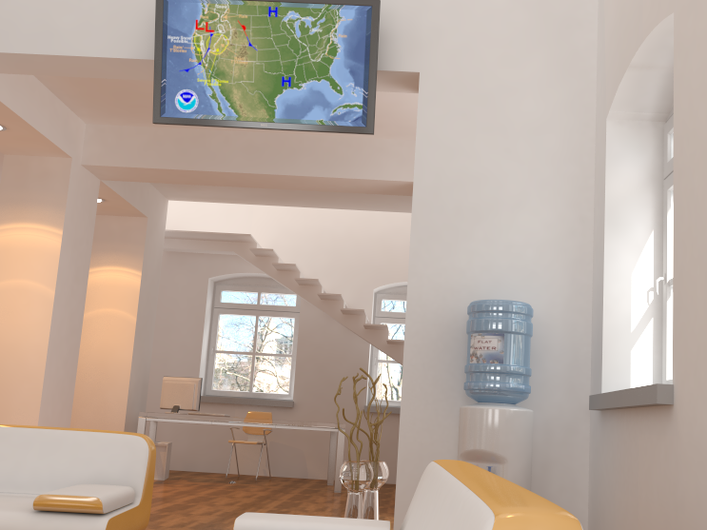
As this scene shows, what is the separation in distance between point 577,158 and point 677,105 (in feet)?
5.53

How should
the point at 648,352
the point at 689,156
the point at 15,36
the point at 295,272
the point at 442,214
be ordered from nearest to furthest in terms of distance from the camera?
the point at 689,156 < the point at 648,352 < the point at 442,214 < the point at 15,36 < the point at 295,272

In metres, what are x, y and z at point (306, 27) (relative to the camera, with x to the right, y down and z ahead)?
(-0.29, -1.47, 5.25)

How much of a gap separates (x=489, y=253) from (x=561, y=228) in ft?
1.55

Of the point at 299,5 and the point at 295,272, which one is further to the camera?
the point at 295,272

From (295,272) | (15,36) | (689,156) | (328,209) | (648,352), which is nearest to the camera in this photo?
(689,156)

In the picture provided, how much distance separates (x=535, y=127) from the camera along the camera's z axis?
5262mm

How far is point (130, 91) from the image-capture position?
720cm

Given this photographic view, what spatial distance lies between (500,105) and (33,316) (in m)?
4.62

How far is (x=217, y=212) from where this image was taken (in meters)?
12.0

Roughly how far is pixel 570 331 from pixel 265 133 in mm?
3996

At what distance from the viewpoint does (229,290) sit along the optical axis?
12102 mm

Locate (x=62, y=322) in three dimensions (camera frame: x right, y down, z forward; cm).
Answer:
(-264, 52, 780)

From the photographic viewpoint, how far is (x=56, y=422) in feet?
25.5

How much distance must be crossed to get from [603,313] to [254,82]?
2542mm

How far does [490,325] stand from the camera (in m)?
4.62

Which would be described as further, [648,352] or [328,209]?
[328,209]

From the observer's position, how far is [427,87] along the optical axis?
5362 millimetres

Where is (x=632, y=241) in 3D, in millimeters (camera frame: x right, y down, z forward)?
(1601, -137, 4780)

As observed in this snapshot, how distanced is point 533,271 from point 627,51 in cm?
138

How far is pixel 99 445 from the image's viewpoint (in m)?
3.96

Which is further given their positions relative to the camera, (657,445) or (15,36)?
(15,36)

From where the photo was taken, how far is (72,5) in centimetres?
563
